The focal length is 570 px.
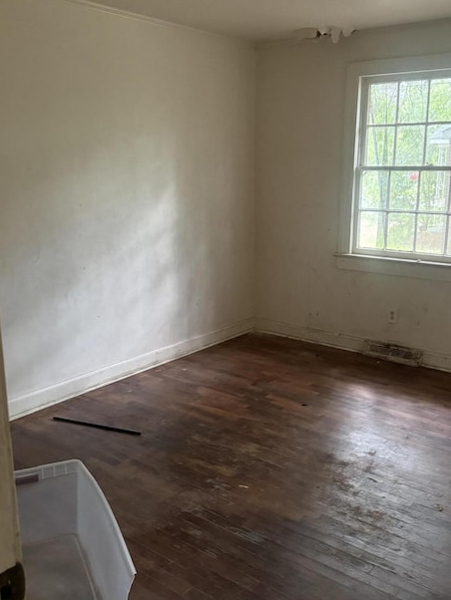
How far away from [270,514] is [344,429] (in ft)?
3.31

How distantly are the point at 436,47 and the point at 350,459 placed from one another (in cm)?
296

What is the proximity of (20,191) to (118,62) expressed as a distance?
1153 millimetres

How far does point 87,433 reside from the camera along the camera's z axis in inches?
132

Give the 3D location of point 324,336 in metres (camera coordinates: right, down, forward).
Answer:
(0.88, 0.32, 5.00)

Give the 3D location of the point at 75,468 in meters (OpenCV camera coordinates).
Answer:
(-0.65, 0.73, 2.48)

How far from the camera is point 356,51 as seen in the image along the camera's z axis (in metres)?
4.40

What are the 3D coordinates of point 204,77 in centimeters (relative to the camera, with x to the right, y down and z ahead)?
(-17, -176, 450)

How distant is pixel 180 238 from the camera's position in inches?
179

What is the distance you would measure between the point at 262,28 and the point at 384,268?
2.08m

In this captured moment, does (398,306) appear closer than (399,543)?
No

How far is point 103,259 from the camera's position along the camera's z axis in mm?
3997

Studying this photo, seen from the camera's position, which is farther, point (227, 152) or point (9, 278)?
point (227, 152)

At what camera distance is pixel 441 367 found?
14.4 feet

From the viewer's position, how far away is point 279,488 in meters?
2.76

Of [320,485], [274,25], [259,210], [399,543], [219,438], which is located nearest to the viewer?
[399,543]

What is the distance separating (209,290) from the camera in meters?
4.93

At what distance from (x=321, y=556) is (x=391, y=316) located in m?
2.66

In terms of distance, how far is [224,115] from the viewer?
15.6 ft

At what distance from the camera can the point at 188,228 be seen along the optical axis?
4612mm

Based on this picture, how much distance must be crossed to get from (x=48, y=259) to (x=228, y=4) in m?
1.98

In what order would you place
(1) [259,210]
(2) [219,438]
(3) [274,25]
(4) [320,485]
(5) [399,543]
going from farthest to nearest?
(1) [259,210]
(3) [274,25]
(2) [219,438]
(4) [320,485]
(5) [399,543]

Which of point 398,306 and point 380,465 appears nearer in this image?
point 380,465
